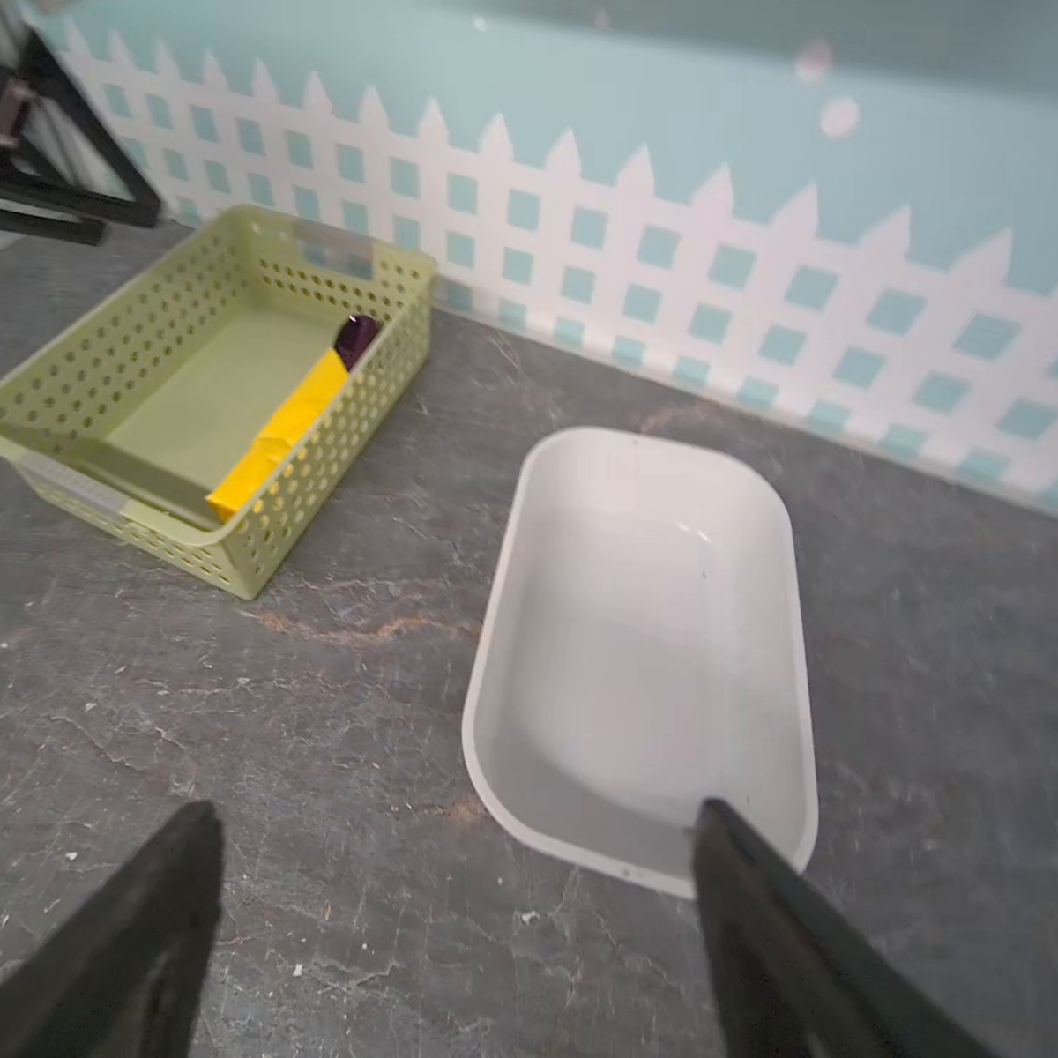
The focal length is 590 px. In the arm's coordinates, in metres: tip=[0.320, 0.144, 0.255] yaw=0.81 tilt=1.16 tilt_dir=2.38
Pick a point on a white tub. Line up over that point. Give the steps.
White tub: at (637, 707)
Where the gripper would land: (439, 968)
Offset right in the picture ≈ 0.118 m
Offset up in the picture ≈ 0.119 m
Picture right, in the arm's axes = (cos(yaw), sin(yaw)) = (cos(0.81), sin(0.81)) = (0.689, 0.724)
Picture up, in the arm's axes = (-sin(yaw), cos(yaw)) = (-0.724, 0.689)
Move = offset right × picture right + offset up × picture up = 0.118 × (0.689, 0.724) + 0.119 × (-0.724, 0.689) = (-0.005, 0.167) m
Target = tip + move = (0.320, 0.144) + (-0.005, 0.167) = (0.315, 0.311) m
Length of the move = √((-0.005)² + 0.167²) = 0.167 m
Already lined up (within 0.02 m)? 0.167 ≥ 0.02, so no
